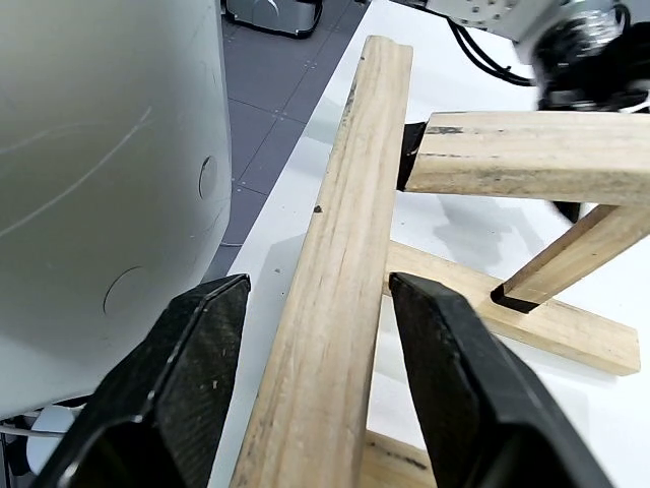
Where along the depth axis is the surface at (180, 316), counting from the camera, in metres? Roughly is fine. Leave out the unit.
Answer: 0.07
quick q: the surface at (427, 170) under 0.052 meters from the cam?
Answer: No
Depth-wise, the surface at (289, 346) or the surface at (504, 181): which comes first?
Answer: surface at (289, 346)
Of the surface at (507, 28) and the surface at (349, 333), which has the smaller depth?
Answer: surface at (349, 333)
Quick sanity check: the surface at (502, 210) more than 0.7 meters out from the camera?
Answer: No
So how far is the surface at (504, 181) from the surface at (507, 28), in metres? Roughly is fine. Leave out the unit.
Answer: 0.21
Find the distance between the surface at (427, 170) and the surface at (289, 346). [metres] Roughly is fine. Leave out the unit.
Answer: 0.08
